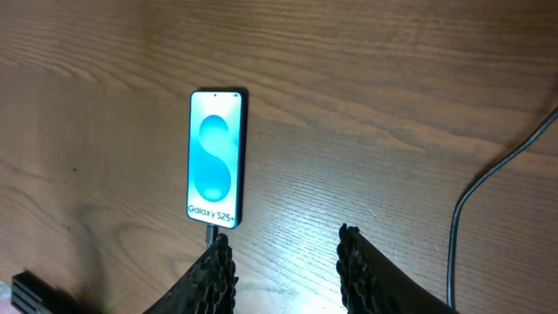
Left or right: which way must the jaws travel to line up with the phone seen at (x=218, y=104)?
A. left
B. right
A
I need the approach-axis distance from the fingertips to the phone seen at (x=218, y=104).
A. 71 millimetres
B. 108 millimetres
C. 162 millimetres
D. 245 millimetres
D
